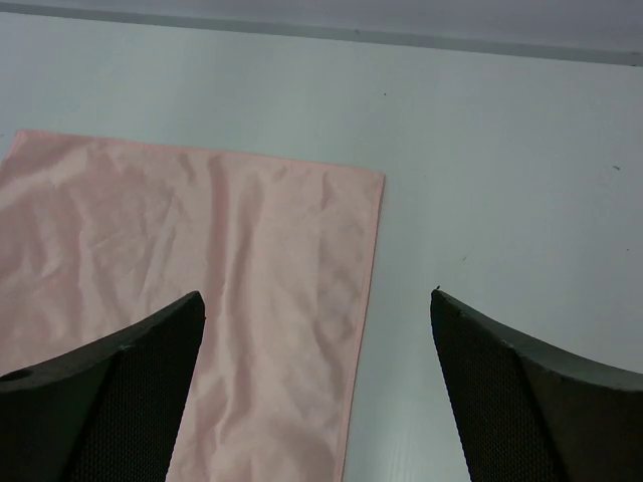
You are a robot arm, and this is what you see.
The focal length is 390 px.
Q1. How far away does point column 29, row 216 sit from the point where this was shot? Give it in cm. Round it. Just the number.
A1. 46

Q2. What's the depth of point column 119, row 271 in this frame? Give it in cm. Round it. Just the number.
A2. 42

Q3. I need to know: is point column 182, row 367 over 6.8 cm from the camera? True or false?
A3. true

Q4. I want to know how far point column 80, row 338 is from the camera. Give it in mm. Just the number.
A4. 400

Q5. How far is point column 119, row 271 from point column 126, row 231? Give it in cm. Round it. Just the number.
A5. 5

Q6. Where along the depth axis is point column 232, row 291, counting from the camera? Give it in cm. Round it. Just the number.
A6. 40

